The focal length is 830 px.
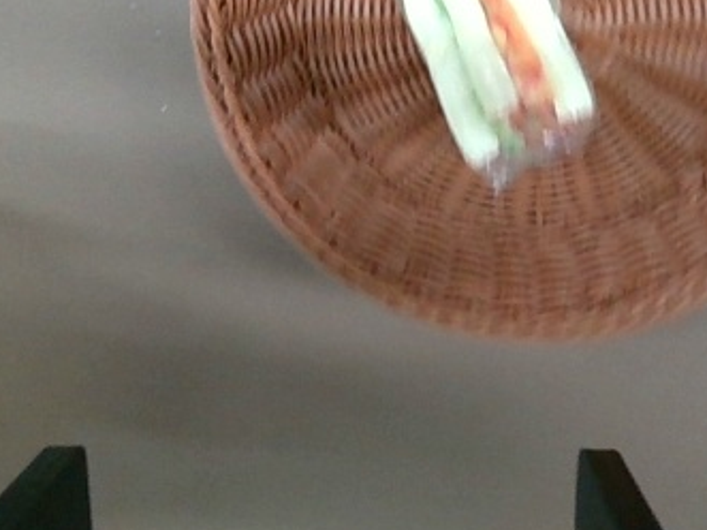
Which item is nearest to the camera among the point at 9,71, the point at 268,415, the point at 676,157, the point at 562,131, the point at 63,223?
the point at 562,131

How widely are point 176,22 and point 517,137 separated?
209 mm

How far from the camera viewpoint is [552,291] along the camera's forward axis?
394 millimetres

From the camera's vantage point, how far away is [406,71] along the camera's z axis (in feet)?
1.26

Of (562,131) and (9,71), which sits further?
(9,71)

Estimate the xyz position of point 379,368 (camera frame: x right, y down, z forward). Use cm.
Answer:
(1.5, 5.8, 47.3)

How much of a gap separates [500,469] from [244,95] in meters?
0.27

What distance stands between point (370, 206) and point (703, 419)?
22.5 cm

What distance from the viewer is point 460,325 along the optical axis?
1.280 feet

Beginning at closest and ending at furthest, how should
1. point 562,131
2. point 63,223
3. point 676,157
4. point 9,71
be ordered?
1. point 562,131
2. point 676,157
3. point 9,71
4. point 63,223

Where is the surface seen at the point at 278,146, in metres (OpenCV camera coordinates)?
(-0.034, -0.055, 0.382)

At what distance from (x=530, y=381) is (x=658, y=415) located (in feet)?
0.24

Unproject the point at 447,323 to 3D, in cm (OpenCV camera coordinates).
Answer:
(4.4, 2.7, 39.1)

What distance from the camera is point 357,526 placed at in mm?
523

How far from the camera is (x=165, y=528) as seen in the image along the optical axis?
0.55m

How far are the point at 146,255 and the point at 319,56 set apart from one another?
6.06 inches

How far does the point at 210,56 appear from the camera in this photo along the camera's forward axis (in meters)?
0.36

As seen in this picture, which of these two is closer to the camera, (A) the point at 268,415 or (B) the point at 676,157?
(B) the point at 676,157

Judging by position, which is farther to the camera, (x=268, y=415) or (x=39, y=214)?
(x=268, y=415)

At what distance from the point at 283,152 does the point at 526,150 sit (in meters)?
0.14

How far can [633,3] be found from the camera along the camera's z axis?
0.36 m

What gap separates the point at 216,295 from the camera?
0.47 m

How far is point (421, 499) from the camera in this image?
50.7cm
